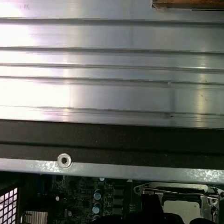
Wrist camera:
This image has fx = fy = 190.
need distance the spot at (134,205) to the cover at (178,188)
Roughly 5.3 cm.
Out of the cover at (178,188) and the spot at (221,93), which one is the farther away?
I think the spot at (221,93).
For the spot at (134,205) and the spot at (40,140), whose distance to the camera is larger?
The spot at (134,205), by depth.
